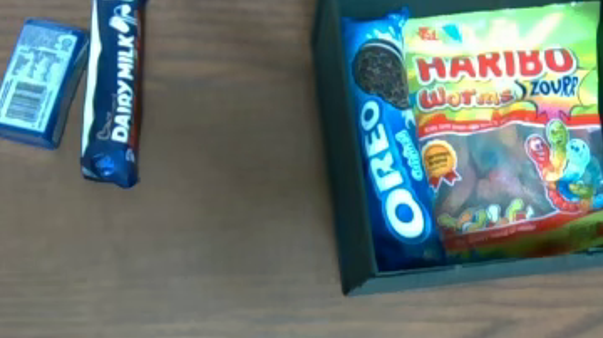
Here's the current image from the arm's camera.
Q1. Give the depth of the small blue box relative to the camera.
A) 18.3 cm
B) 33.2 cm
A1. B

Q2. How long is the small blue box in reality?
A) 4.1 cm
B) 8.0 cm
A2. B

